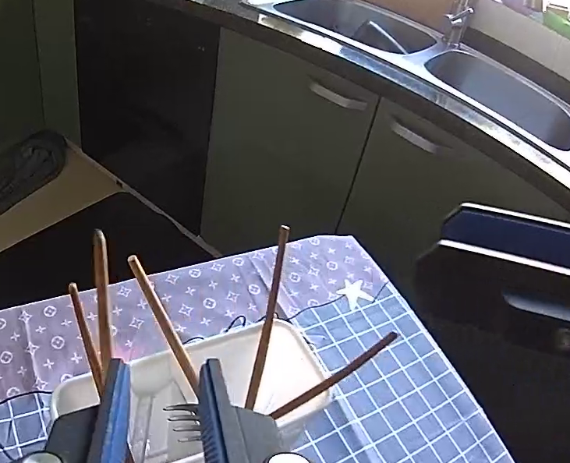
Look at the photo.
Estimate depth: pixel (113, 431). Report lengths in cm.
It's about 9 cm away.
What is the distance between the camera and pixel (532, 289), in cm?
Its depth is about 10 cm.
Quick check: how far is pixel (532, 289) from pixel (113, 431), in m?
About 0.10 m.
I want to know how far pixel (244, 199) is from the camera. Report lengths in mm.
Roughly 1248 mm.
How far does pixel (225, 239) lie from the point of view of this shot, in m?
Somewhere near 1.38 m.
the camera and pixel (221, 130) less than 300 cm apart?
yes
